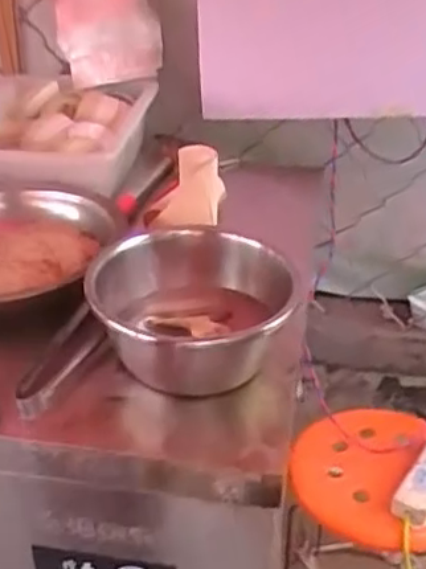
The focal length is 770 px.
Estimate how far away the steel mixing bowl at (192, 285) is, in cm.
81.2
